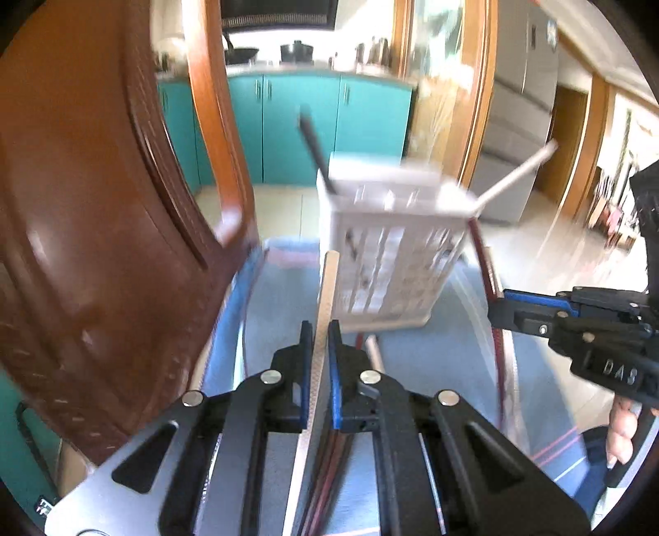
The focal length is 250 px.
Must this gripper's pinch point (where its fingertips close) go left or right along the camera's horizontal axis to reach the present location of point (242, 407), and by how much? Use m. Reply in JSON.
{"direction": "left", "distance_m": 0.022}

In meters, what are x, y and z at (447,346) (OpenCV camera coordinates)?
(0.147, 0.093, 0.253)

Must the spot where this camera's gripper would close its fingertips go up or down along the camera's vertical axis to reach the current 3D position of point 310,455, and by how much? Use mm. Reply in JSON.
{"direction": "down", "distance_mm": 120}

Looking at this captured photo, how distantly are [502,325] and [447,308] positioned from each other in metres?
0.196

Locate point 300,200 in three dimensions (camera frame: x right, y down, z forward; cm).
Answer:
(-10.6, -38.2, 144.6)

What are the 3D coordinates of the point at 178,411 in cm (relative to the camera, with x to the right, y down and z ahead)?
(-4.3, 4.5, 5.9)

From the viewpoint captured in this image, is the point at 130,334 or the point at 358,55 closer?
the point at 130,334

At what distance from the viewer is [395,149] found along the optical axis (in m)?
1.351

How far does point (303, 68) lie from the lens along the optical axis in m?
1.029

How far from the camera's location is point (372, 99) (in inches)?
45.46

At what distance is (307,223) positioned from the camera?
125.4 centimetres

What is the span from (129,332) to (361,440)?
0.192 meters

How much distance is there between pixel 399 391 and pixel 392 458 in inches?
1.01

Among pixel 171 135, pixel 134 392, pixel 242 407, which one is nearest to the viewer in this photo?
pixel 242 407

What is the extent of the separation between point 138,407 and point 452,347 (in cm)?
29.6

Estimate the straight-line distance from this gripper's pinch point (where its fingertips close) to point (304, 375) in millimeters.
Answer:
48

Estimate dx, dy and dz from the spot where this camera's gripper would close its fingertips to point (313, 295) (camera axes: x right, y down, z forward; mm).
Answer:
(-6, 1, 175)

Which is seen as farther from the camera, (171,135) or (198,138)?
(198,138)

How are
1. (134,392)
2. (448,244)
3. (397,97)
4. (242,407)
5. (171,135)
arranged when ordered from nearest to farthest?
(242,407)
(134,392)
(448,244)
(171,135)
(397,97)

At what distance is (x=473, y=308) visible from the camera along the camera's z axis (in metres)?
0.295

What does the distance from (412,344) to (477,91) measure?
926 millimetres

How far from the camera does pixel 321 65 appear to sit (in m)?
1.318

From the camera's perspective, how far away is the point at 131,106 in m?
0.094

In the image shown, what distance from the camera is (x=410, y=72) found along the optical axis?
1.159m

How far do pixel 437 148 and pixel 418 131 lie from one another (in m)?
0.253

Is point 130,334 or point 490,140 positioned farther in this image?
point 490,140

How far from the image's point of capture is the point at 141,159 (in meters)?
0.114
